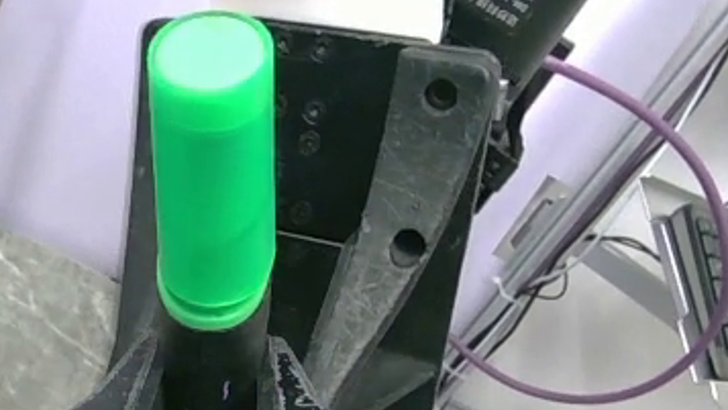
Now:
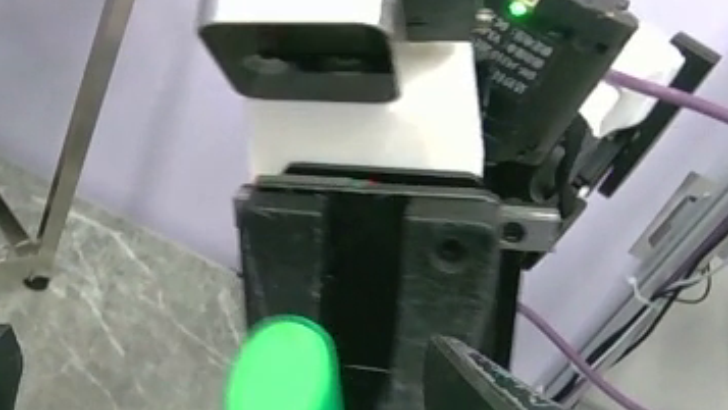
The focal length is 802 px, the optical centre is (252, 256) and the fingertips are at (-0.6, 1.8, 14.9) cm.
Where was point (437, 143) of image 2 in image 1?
[399, 11]
